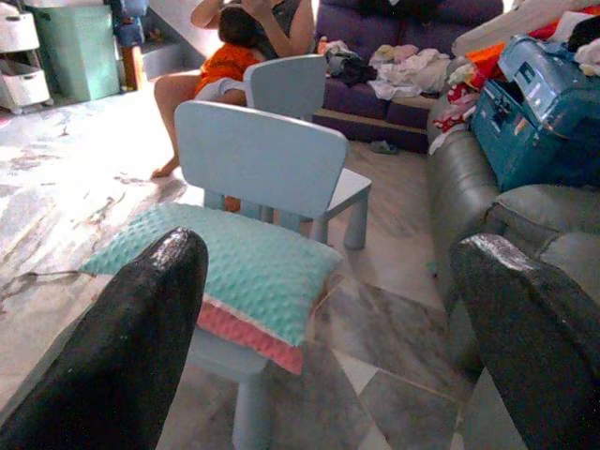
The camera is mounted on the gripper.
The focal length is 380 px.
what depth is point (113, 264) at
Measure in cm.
68.9

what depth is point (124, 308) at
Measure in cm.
6.5

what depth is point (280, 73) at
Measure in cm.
115.6

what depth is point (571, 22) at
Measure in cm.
113.7

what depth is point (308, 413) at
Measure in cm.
93.7

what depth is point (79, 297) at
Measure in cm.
116.4

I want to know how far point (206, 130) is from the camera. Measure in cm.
79.9

